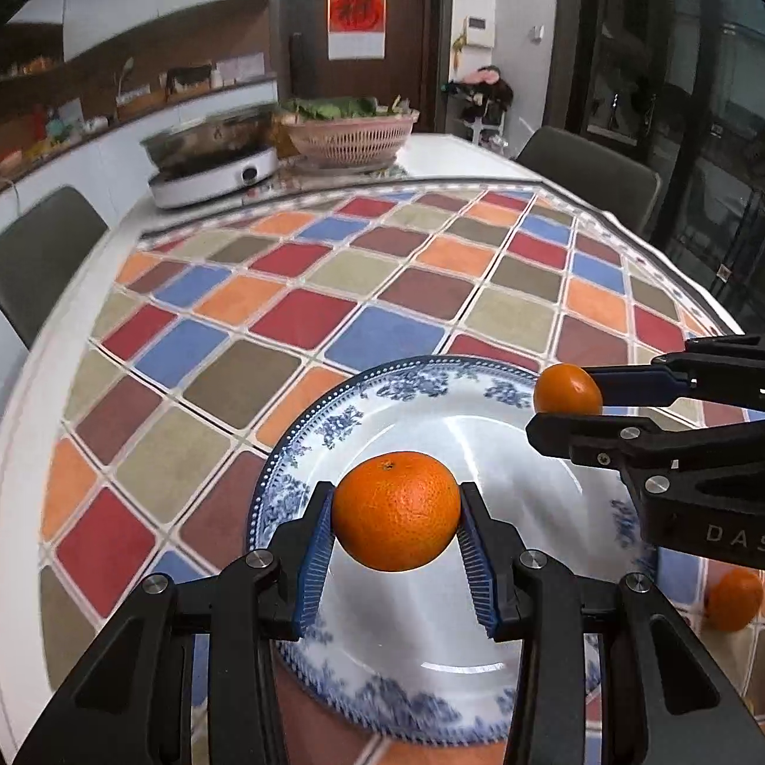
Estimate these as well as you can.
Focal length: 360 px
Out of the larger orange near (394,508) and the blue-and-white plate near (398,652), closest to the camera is the larger orange.
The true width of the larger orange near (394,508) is 3.7 cm.
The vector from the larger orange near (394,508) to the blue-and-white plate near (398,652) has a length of 9.2 cm.
